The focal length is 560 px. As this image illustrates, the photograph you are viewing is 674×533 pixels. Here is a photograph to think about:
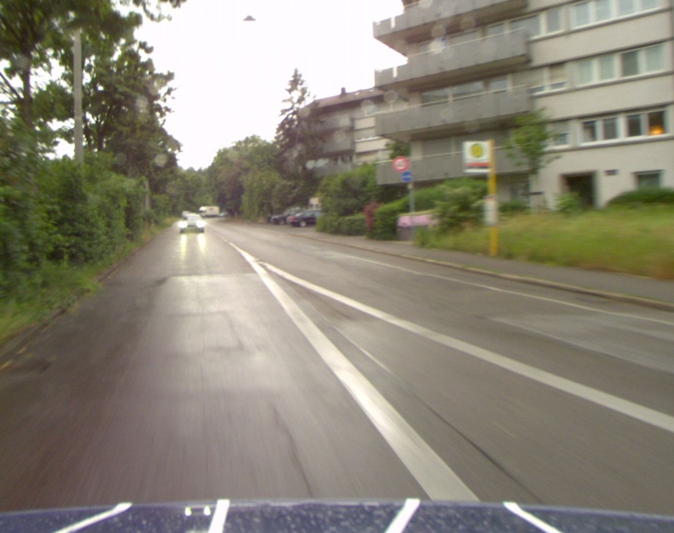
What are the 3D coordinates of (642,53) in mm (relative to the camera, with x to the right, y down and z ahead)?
(13315, -9778, 28052)

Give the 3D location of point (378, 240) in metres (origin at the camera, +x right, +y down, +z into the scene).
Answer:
(1.28, -1.01, 21.56)

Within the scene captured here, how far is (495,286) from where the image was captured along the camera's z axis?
1027cm

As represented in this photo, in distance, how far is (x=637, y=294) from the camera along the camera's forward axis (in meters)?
9.78

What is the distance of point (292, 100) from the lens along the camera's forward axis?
66.9 m

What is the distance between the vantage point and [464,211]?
2175 cm

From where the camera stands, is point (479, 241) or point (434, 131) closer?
point (479, 241)

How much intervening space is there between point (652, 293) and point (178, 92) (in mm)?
16220

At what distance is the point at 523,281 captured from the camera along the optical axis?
10.9 metres

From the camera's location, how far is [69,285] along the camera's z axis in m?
9.93

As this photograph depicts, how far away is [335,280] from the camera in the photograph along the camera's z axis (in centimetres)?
1032

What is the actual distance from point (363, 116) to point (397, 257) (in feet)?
183

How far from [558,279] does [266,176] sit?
60.4 m

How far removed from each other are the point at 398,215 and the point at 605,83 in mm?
11293

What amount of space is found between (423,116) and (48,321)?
26.4 metres

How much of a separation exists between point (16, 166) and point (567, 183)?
2718 cm

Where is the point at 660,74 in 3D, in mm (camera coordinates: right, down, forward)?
(13662, -8550, 27437)

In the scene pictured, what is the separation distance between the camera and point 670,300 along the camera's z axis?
30.4 ft

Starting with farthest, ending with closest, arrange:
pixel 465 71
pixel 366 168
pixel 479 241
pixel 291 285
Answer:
1. pixel 366 168
2. pixel 465 71
3. pixel 479 241
4. pixel 291 285

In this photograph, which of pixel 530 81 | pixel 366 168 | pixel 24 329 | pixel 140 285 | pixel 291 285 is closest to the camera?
pixel 24 329

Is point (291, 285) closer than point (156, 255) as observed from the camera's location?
Yes

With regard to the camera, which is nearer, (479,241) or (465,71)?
(479,241)

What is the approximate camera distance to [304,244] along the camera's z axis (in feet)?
61.8
